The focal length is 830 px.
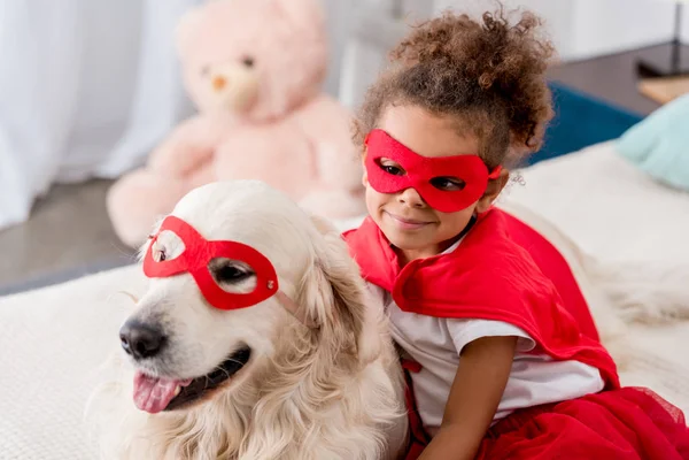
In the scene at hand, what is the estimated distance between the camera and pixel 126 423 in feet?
3.31

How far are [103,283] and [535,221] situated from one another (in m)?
0.79

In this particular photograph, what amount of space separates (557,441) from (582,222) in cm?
92

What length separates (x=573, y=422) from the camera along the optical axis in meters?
1.03

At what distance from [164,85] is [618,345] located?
2150 mm

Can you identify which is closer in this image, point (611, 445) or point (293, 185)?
point (611, 445)

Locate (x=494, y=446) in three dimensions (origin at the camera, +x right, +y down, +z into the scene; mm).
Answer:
(193, 278, 1068)

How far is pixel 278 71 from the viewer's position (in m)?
2.38

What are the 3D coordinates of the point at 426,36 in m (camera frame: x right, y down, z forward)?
(0.11, -0.27, 1.15)

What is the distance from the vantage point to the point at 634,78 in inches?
105

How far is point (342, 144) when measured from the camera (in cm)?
240

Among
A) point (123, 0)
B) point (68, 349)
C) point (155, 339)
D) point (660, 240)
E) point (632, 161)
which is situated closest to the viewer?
point (155, 339)

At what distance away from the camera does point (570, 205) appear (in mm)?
1904

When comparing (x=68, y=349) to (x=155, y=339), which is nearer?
(x=155, y=339)

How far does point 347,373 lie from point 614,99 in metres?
1.80

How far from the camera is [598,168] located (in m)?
2.05

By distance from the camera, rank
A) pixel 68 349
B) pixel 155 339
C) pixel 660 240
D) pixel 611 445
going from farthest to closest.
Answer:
pixel 660 240
pixel 68 349
pixel 611 445
pixel 155 339

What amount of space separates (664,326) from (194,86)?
5.20ft

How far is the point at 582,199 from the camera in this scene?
75.8 inches

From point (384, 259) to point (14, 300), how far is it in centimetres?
72

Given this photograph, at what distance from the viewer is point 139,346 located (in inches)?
33.5

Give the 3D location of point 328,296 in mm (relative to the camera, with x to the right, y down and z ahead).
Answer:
(-18, 76, 958)

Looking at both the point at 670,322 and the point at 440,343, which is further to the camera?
the point at 670,322
